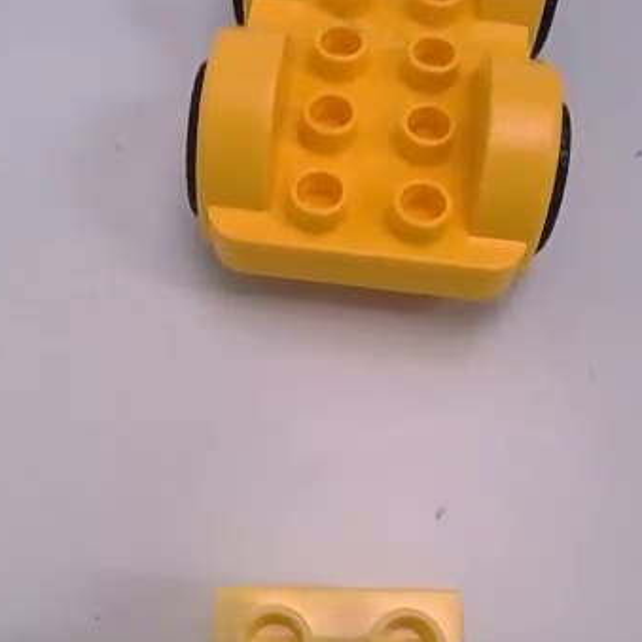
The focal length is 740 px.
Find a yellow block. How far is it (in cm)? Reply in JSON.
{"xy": [377, 144], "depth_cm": 12.2}
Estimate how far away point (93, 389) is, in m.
0.126
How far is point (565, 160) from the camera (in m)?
0.117
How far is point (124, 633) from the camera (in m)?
0.111
